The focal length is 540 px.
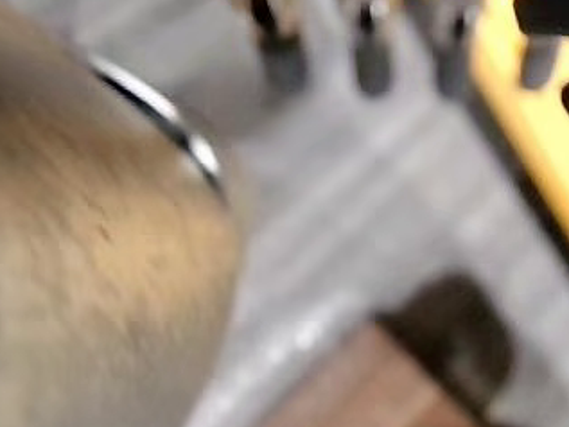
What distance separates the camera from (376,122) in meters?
0.57

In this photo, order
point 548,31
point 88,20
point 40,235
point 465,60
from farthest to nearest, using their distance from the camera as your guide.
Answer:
point 88,20 → point 465,60 → point 40,235 → point 548,31

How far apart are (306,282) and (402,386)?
0.15m

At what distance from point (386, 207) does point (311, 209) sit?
87 mm

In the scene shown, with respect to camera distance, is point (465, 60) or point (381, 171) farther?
point (381, 171)

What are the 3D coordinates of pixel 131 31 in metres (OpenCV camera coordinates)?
(-0.129, -0.159, 0.505)

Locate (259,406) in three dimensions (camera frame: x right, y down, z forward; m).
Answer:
(-0.023, 0.206, 0.608)

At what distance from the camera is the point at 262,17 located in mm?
140

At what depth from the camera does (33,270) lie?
0.08 m

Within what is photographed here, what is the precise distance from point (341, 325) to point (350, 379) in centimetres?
6.7

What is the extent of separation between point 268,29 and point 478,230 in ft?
1.78

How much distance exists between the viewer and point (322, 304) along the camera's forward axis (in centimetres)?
60.2

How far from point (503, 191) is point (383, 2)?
1.772ft

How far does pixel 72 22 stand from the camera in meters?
0.50

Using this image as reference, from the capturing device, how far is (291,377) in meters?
0.61

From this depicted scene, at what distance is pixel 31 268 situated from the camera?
0.08 m

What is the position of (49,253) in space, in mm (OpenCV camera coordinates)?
(-32, 6, 86)

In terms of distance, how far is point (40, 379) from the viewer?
0.258ft

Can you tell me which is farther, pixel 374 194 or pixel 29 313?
pixel 374 194

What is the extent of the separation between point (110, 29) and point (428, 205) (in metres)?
0.36

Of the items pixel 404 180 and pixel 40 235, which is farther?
pixel 404 180

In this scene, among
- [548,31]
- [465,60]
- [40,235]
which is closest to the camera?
[548,31]

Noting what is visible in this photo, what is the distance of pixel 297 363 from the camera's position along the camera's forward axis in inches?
23.98
